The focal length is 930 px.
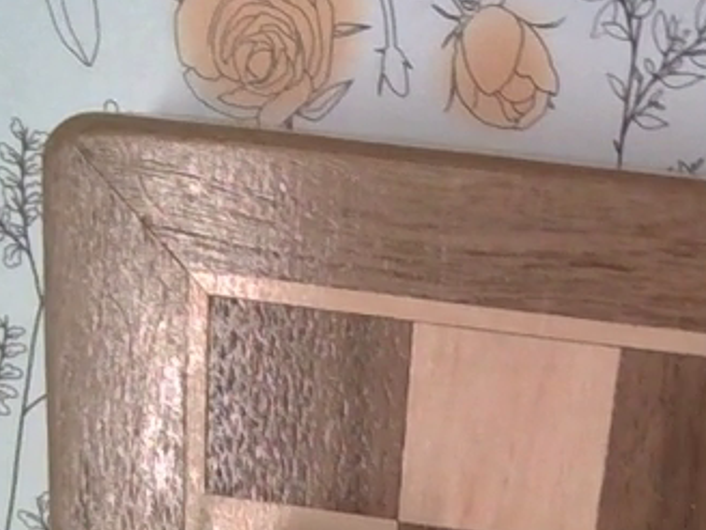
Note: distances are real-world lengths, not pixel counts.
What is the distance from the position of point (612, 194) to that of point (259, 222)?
4.9cm

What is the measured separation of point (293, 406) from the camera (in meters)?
0.139

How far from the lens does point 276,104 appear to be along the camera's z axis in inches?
6.24

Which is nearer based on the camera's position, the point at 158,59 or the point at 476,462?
the point at 476,462

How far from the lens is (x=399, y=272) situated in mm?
131

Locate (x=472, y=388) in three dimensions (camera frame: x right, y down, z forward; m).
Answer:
(0.017, 0.018, 0.131)

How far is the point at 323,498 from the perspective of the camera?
139 mm

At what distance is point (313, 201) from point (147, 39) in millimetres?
48

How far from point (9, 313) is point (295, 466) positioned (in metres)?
0.066

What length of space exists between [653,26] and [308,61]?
55mm

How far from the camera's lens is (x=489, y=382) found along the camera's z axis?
0.130 m

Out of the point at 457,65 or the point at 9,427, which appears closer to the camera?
the point at 457,65

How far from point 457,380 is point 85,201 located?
0.058 m

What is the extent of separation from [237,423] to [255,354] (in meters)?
0.011

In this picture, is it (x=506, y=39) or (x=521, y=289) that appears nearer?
(x=521, y=289)

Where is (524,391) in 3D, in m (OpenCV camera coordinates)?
(0.024, 0.018, 0.129)

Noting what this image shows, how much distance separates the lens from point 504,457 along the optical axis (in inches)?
5.14

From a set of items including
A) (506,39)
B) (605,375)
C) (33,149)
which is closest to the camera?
(605,375)

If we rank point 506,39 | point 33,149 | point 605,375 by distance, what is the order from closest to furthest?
point 605,375 → point 506,39 → point 33,149

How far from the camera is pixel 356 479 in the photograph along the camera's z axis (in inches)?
5.41

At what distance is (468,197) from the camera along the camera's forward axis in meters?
0.127

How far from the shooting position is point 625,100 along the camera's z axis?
5.63 inches

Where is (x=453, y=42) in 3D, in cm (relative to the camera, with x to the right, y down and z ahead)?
(1.6, -3.5, 14.9)
